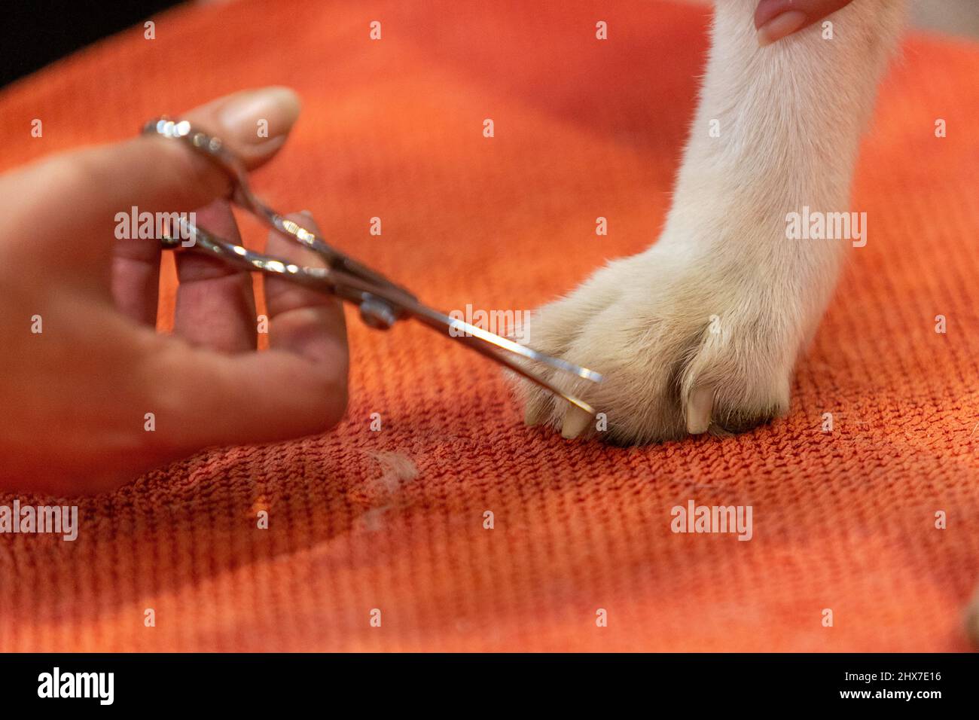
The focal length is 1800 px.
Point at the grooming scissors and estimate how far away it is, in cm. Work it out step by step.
Location: (343, 270)
Endpoints: (143, 129), (593, 410)
Span in pixels = √((593 - 143)² + (410 - 129)²) = 531 px
Physical span ≈ 14.5 cm
Depth = focal length · physical span / span in pixels = 1800 · 14.5 / 531 = 49.2 cm
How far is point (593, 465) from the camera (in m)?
0.553
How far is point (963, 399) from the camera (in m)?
0.593
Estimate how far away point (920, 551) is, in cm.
50.1
